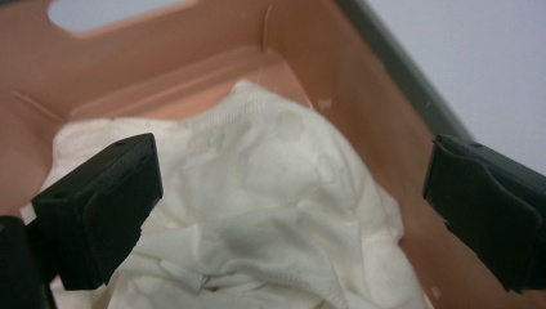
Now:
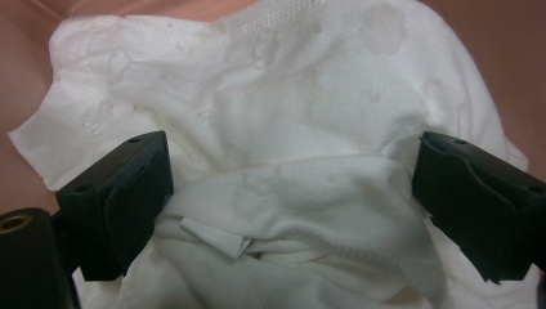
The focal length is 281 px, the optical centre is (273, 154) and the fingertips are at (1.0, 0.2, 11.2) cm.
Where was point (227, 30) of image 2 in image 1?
[190, 126]
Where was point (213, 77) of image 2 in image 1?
[179, 160]
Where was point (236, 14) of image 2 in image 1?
[196, 116]
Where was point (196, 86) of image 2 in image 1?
[165, 168]
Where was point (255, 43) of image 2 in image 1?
[209, 135]
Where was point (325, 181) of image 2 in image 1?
[255, 227]
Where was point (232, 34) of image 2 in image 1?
[193, 129]
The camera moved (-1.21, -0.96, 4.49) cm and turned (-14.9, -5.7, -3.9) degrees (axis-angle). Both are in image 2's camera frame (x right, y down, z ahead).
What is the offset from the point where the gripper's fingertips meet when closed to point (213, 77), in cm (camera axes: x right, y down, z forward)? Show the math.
Same point in image 1: (179, 160)
Lens distortion: small
Corrected for the turn = (179, 160) rotated by (14.9, 5.7, 3.9) degrees = (209, 81)
Parallax in x = 209 - 213 = -4 px, too small to triangulate
Estimated depth ~ 11.0 cm
Right of the camera = (x - centre x) * depth / focal length = (213 - 273) * 11.0 / 281 = -2.3 cm
Down from the camera = (y - centre y) * depth / focal length = (77 - 154) * 11.0 / 281 = -3.0 cm
From the fingertips = (right, down, depth) - fingertips = (-2.3, -3.0, 11.0) - (1.0, 0.2, 11.2) = (-3.3, -3.2, -0.2) cm
Would the fingertips close on that exact spot? no
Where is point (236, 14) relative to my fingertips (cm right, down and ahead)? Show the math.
Same point in image 1: (196, 116)
Lens distortion: small
Corrected for the turn = (196, 116) rotated by (14.9, 5.7, 3.9) degrees = (226, 34)
Parallax in y = 34 - 14 = 20 px
Pixels from centre = 34 - 154 = -120 px
Depth = (focal length * move down - pixels from centre * move ahead) / parallax = (281 * (-0.96) - (-120) * 4.49) / 20 = (-269.76 - (-538.8)) / 20 = 269.04 / 20 = 13.5 cm
Right of the camera = (x - centre x) * depth / focal length = (236 - 273) * 13.5 / 281 = -1.8 cm
Down from the camera = (y - centre y) * depth / focal length = (14 - 154) * 13.5 / 281 = -6.7 cm
From the fingertips = (right, down, depth) - fingertips = (-1.8, -6.7, 13.5) - (1.0, 0.2, 11.2) = (-2.8, -6.9, 2.3) cm
Would the fingertips close on that exact spot? no
